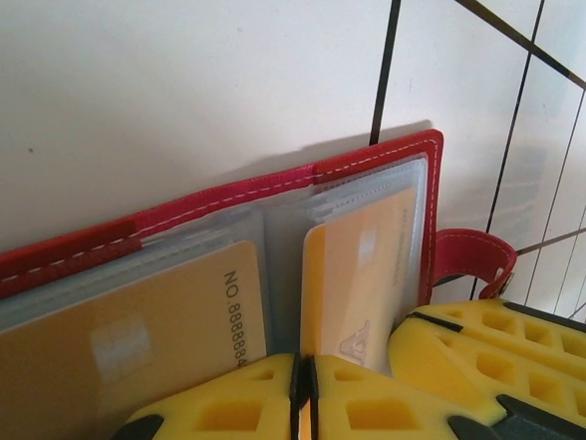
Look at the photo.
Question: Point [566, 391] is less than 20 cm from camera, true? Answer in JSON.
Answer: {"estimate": true}

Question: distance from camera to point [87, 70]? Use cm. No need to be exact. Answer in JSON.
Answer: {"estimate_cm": 6}

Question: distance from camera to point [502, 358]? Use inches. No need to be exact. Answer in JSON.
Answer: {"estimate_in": 4}

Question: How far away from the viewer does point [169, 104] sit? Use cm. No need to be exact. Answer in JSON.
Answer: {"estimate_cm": 7}

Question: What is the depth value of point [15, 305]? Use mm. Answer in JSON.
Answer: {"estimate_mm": 55}

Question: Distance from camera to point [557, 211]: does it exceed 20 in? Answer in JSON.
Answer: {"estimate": false}

